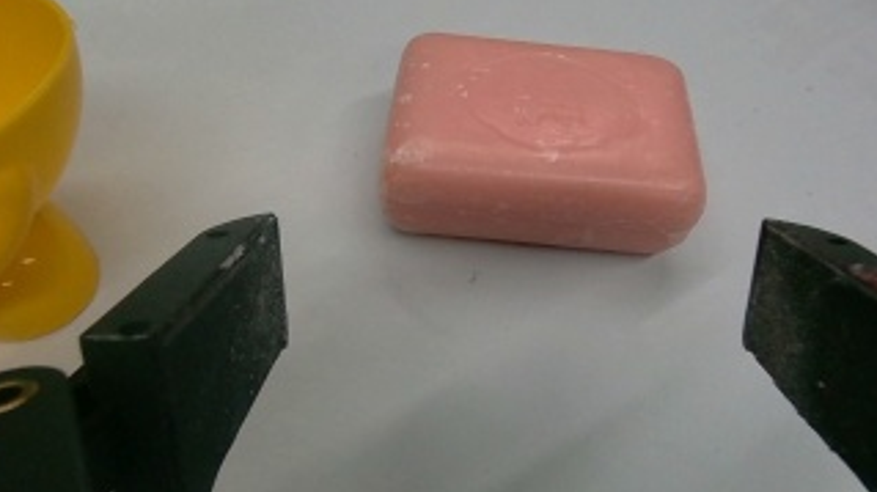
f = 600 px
(1) In the real world, how wide is the soap?
Solution: The soap: about 7.3 centimetres.
